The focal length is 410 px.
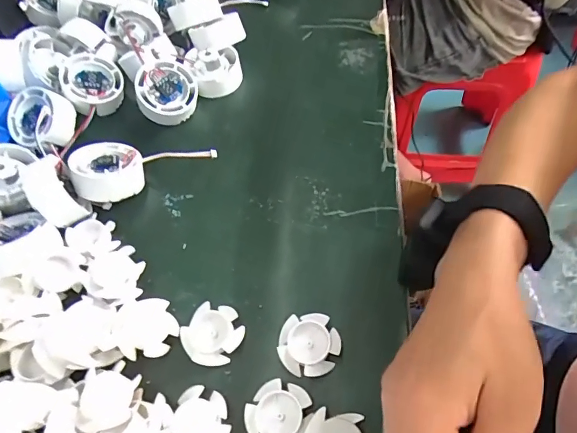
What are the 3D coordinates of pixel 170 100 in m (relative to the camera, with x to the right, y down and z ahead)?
(-0.108, -0.107, 0.387)

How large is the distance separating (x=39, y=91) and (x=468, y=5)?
66.9 centimetres

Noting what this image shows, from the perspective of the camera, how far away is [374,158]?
354 mm

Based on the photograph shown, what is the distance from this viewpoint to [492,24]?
702 mm

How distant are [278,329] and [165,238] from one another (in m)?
0.124

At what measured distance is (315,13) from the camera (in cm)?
51.6

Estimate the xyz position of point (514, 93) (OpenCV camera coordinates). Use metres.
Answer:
(0.508, -0.275, 0.898)

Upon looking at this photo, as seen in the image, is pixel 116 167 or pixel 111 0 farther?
pixel 111 0

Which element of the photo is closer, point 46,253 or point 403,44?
point 46,253

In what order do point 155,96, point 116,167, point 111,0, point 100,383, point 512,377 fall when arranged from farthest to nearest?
point 111,0 > point 155,96 > point 116,167 > point 100,383 > point 512,377

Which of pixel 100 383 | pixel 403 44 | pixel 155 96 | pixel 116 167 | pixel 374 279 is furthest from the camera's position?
pixel 403 44

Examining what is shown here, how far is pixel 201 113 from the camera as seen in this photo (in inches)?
16.21

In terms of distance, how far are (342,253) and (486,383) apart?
0.152 metres

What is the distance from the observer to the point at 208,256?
32.9 cm

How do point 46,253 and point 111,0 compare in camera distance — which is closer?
point 46,253

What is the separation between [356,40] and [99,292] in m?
0.339

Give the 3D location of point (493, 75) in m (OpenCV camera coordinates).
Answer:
(0.424, -0.292, 0.829)

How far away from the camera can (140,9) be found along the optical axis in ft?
1.416

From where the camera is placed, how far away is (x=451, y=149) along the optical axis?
1.474 m

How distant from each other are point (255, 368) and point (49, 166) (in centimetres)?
22.5

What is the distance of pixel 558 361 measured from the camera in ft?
1.302

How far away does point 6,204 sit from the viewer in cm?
34.8

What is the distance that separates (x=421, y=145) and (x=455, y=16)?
67.4 centimetres
